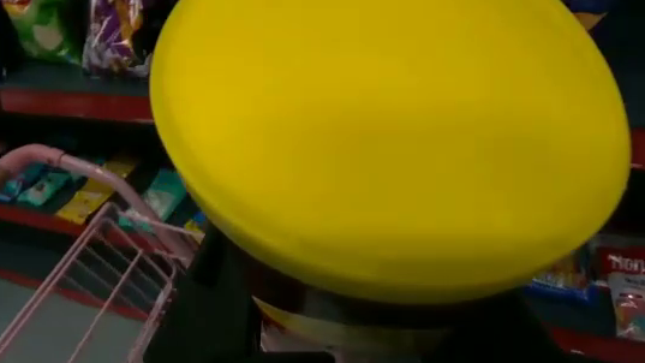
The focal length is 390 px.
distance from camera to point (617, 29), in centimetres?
Roughly 57.5 cm.
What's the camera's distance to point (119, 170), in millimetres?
Roughly 1112 mm.
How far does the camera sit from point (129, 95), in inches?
Roughly 23.6 in.
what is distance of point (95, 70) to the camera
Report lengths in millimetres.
Roughly 623 mm.
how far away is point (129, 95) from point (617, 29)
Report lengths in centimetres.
Roughly 72.8 cm.
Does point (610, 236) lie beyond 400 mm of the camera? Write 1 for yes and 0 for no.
1
